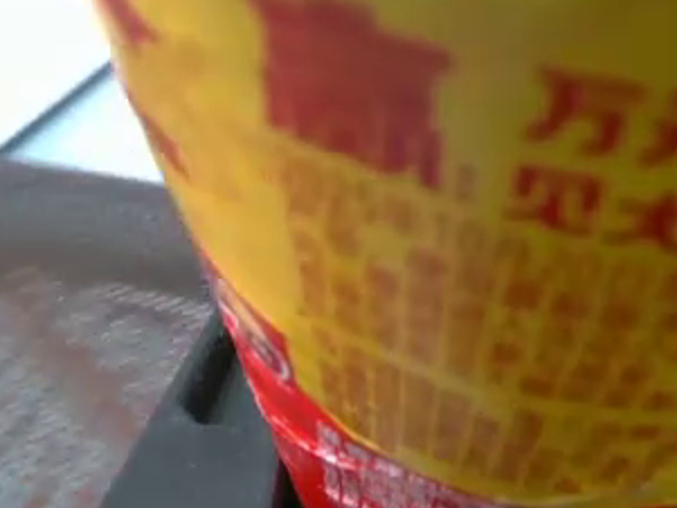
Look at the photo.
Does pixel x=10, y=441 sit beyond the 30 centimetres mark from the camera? Yes
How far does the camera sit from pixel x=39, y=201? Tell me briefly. Around 50.2 centimetres.
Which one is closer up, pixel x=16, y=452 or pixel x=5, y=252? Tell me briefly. That would be pixel x=16, y=452.
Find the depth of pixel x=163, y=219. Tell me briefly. It's 47.0 centimetres away.
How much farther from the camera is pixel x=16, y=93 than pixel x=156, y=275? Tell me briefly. by 106.1 centimetres
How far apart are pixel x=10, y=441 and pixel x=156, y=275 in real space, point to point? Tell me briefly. Just about 12.5 centimetres.
